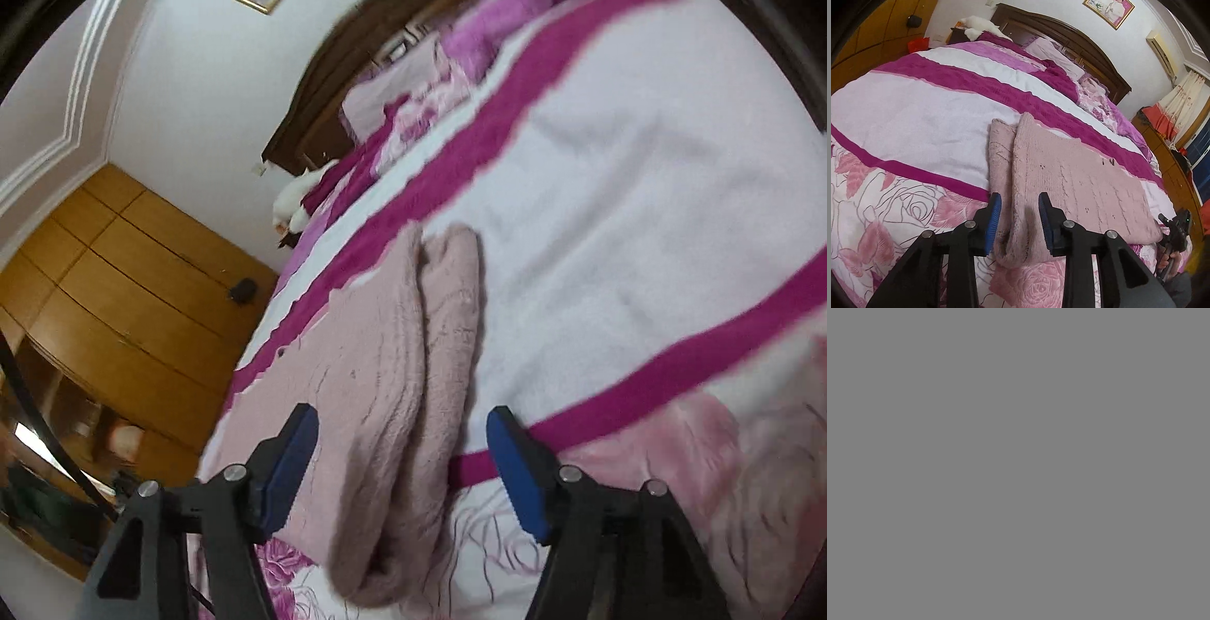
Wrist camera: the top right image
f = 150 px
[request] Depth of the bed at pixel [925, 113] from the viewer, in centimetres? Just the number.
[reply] 17.7
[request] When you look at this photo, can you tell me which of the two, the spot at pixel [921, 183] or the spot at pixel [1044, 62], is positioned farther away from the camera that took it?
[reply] spot at pixel [1044, 62]
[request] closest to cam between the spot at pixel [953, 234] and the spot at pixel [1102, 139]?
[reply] spot at pixel [953, 234]
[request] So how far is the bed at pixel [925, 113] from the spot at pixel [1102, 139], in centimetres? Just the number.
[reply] 51.7
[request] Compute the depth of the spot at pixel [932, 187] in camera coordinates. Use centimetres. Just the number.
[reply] 12.5
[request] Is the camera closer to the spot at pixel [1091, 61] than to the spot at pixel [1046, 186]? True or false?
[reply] False.
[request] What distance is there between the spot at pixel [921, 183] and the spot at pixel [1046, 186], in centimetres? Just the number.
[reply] 14.4
